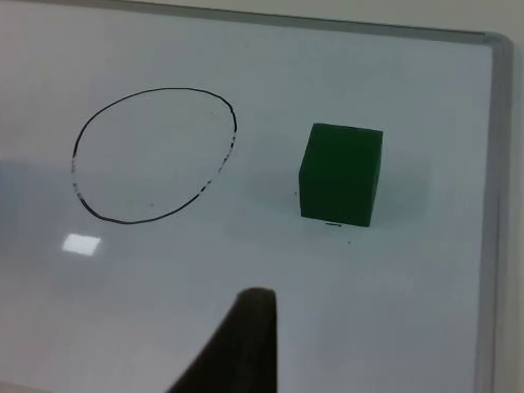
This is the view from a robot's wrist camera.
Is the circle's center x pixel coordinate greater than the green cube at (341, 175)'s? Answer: No.
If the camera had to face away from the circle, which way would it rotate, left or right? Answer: Right.
